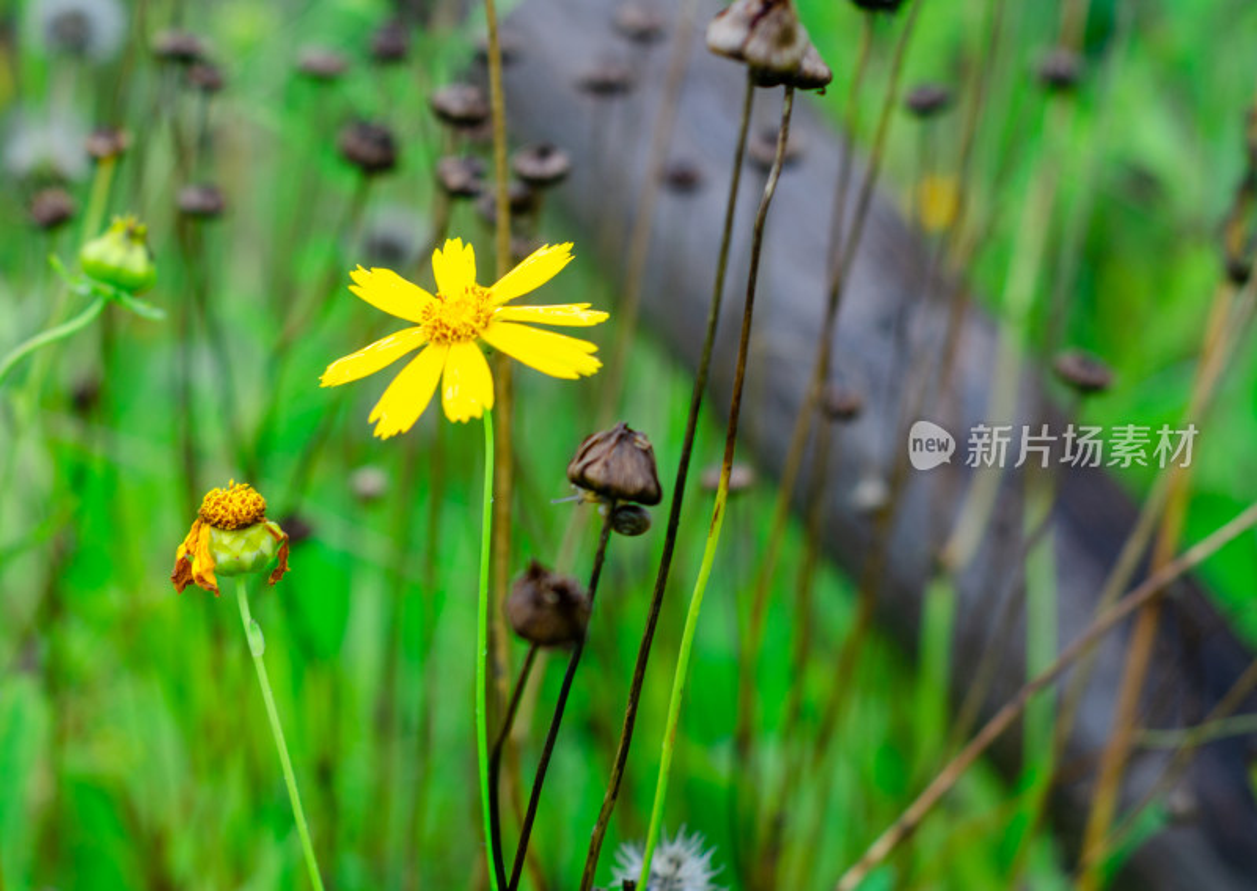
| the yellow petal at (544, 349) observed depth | 27.4 centimeters |
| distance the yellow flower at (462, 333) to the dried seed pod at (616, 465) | 4.1 centimeters |
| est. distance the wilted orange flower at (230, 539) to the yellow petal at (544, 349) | 6.3 centimeters |
